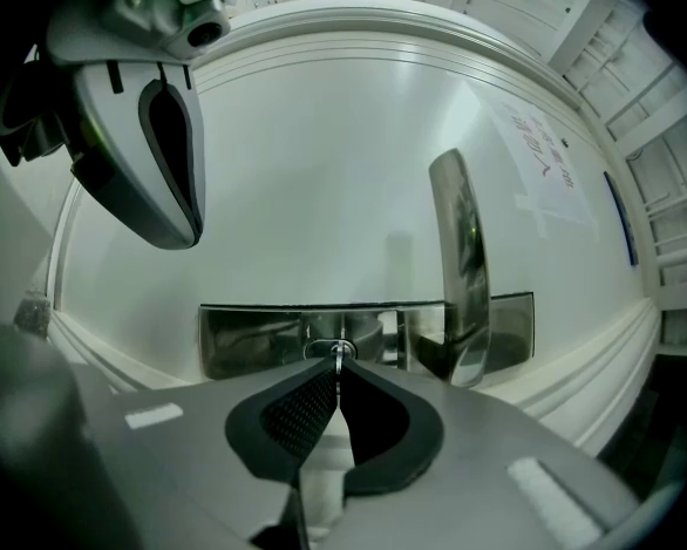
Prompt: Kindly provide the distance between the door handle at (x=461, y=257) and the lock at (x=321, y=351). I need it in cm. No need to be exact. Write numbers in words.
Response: Eleven centimetres.

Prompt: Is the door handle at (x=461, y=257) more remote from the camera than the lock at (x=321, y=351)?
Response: No.

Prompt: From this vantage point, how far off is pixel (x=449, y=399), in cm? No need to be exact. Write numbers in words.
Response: Six centimetres.

